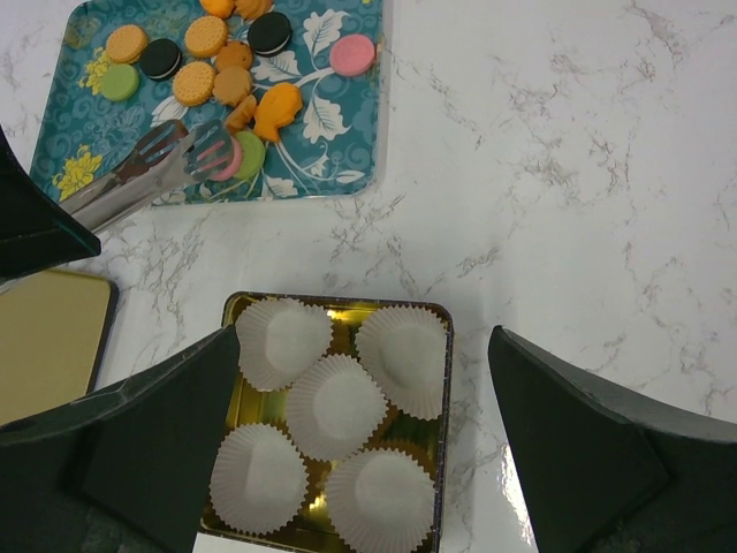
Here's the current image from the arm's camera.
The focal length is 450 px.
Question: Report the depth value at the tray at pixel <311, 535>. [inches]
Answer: 12.0 in

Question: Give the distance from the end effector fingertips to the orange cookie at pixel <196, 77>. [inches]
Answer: 16.3 in

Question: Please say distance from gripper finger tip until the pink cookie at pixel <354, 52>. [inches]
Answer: 14.3 in

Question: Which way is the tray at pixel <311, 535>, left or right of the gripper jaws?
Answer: Left

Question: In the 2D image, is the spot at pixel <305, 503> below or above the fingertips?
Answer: Below

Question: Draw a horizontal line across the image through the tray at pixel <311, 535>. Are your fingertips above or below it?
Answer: Above

